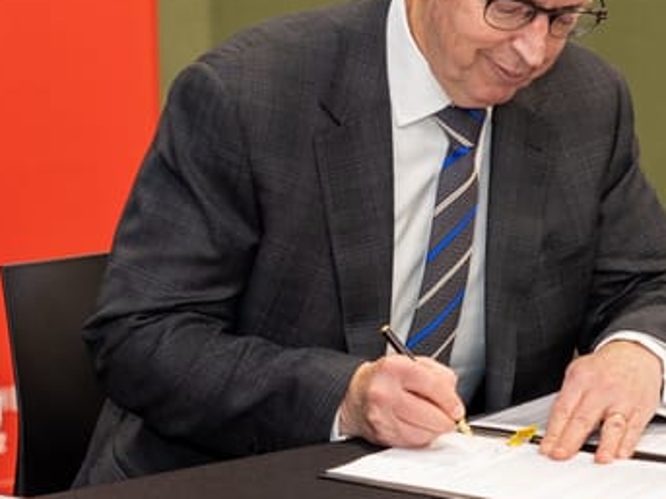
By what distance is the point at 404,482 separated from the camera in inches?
93.7

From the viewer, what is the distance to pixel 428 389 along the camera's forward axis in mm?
2547

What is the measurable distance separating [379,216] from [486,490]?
615mm

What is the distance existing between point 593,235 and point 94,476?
702 millimetres

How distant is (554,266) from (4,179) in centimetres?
167

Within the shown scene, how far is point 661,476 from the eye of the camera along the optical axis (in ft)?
7.93

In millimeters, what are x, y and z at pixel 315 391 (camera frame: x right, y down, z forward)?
(-20, 159, 2666)

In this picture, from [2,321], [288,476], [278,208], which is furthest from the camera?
[2,321]

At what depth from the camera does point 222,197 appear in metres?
2.91

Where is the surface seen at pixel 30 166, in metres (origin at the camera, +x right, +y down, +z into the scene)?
(-0.57, -0.16, 4.44)

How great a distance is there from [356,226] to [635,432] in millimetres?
512

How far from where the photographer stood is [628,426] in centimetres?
253

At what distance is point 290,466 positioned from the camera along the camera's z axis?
246 centimetres

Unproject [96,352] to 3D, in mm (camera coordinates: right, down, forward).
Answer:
(-288, 125, 2868)

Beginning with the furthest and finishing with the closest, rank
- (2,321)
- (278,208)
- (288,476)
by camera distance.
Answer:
1. (2,321)
2. (278,208)
3. (288,476)

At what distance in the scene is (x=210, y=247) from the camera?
289 cm

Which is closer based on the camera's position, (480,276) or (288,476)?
(288,476)

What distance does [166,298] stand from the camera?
2.84m

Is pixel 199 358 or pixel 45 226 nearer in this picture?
pixel 199 358

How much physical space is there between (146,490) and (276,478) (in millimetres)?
139

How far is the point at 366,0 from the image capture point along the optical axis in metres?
3.02

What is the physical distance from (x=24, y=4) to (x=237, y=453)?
1.77m
